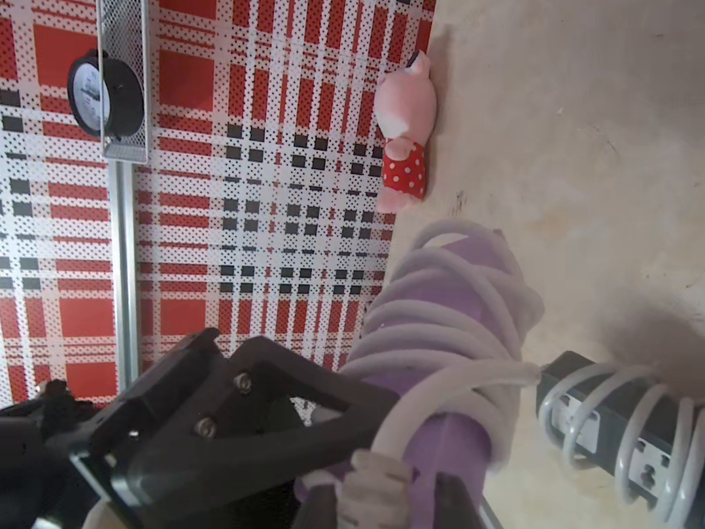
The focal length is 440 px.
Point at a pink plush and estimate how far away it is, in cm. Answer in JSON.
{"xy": [405, 103], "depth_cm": 59.3}
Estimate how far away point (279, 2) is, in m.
0.636
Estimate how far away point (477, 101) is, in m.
0.533
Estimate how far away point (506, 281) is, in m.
0.190
